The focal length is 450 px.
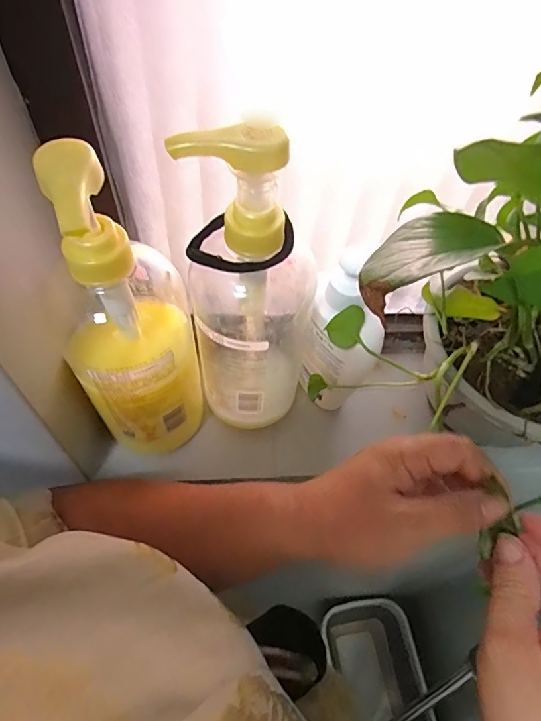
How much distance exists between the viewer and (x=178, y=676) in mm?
205

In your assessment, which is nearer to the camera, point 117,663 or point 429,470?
point 117,663

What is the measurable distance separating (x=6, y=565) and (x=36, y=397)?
15.0 centimetres

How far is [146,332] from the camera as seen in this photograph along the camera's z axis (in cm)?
32.0

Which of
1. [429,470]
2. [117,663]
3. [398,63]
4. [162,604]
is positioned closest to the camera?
[117,663]

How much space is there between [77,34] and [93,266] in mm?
127

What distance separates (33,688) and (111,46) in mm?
318

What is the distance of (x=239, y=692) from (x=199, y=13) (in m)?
0.364

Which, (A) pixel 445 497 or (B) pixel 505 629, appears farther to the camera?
(A) pixel 445 497

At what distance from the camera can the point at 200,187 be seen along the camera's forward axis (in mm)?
332

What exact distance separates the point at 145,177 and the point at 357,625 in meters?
1.191

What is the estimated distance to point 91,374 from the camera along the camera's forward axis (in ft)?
0.912

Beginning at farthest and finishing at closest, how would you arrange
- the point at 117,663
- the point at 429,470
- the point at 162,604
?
the point at 429,470, the point at 162,604, the point at 117,663

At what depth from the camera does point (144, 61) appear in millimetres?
263

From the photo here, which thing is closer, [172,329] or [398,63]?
[172,329]

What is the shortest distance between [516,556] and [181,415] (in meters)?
0.239

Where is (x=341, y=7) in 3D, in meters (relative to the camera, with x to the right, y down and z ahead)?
(0.057, -0.283, 0.358)

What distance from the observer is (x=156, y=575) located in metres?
0.236

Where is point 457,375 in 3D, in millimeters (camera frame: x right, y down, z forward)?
(136, 11, 325)

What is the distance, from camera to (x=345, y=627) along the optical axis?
1141mm

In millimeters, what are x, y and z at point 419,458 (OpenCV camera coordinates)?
(83, 55, 250)

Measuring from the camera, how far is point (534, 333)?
1.073ft

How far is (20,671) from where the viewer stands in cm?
17.8
